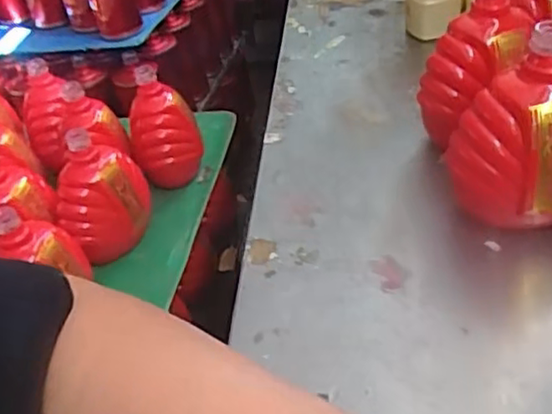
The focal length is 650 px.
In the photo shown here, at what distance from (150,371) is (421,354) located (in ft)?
0.804

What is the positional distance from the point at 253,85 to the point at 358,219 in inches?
46.16

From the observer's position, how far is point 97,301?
31.1 cm

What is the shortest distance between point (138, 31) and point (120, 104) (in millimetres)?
157

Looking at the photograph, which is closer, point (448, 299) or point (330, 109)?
point (448, 299)

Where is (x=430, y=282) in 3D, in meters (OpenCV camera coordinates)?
(0.123, 0.059, 0.513)

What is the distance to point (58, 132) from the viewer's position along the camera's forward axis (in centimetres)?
93.2

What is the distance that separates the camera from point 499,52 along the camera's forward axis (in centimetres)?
58.9

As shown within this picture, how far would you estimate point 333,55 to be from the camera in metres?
0.847

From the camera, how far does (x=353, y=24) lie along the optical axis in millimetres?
928

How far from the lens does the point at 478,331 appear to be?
1.545 feet

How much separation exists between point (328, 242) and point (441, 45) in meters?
0.223

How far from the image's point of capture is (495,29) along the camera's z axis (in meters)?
0.583

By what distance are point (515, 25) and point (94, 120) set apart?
0.558 m

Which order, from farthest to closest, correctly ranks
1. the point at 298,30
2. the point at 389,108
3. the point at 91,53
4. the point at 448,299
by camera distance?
the point at 91,53, the point at 298,30, the point at 389,108, the point at 448,299

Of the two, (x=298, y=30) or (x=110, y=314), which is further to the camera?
(x=298, y=30)

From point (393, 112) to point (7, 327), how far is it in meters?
0.541

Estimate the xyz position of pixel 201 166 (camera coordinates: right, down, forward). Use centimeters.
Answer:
(-11.1, -6.2, 97.4)

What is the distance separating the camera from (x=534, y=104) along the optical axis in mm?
488

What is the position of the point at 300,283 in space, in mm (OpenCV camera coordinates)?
(21, 61, 531)

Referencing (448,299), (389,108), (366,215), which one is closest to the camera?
(448,299)

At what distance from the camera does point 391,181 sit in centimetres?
62.4
